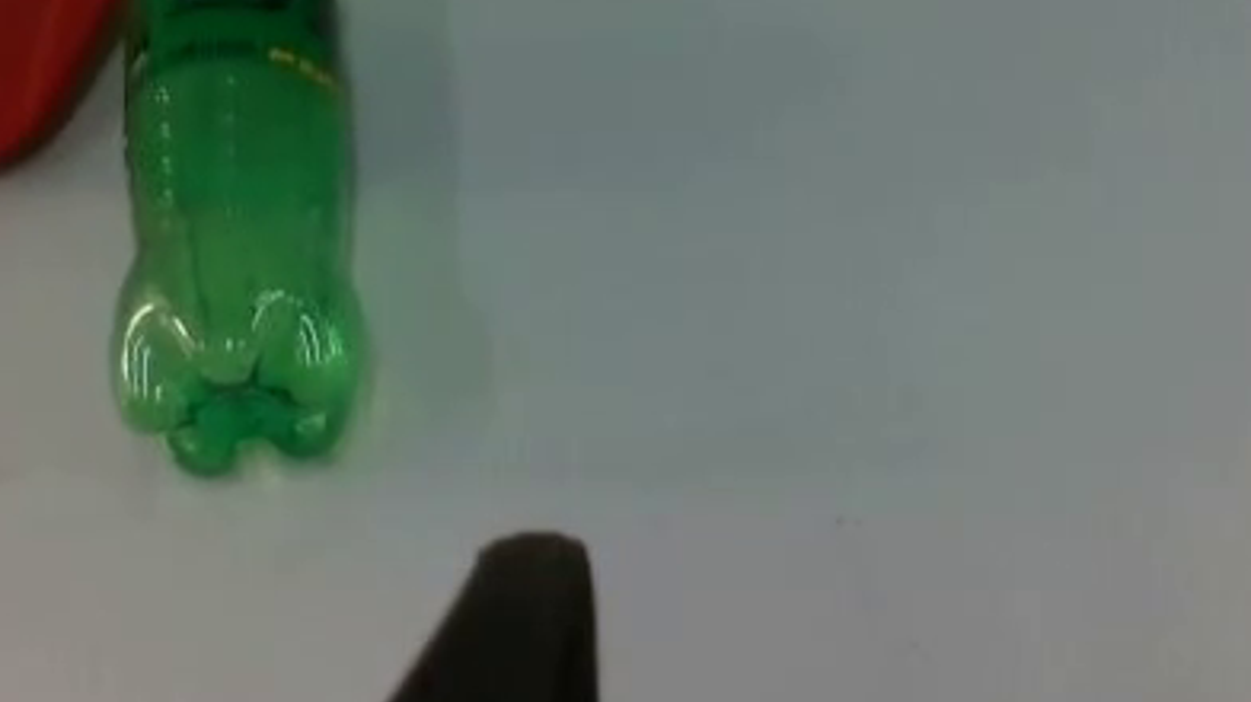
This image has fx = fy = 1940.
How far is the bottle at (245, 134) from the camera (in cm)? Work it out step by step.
True size ≈ 5.7 cm
Edge pixels: (126, 134), (346, 134)
Apparent size = 346 - 126 = 220 px
Distance = focal length · true size / apparent size = 1940 · 5.7 / 220 = 50.3 cm
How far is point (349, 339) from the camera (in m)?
0.49
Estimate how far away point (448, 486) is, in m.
0.50
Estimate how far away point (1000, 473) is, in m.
0.50
